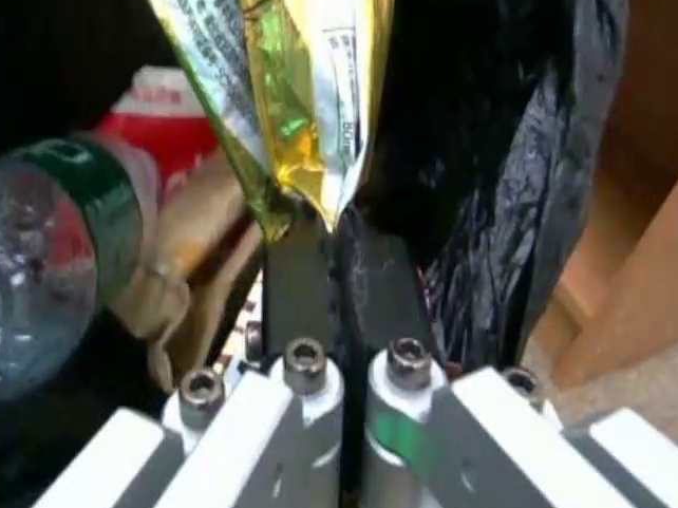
**For the spot at pixel column 644, row 257 and the spot at pixel column 149, row 115, whose distance to the camera is larger?**
The spot at pixel column 644, row 257.

**Do you think the spot at pixel column 249, row 14 or the spot at pixel column 576, row 273 is closer to the camera?**
The spot at pixel column 249, row 14.

**Depth of the spot at pixel column 356, row 56 from the viewer? Report lengths in cm.**
11.3cm.

**Compute the depth of the spot at pixel column 267, row 57 in camera coordinates. Report lengths in cm.**
11.0cm.

**Estimate, in the real 3D scene, the distance from the spot at pixel column 242, row 95 to the spot at pixel column 644, row 257. Report lengths in cm.**
42.1cm.

**Tell me the distance between the spot at pixel column 249, row 14 and the spot at pixel column 267, row 57. Report lengths in cm.**
0.8cm.

**Is the spot at pixel column 242, row 95 less than 4.9cm from the camera? Answer yes or no.**
No.

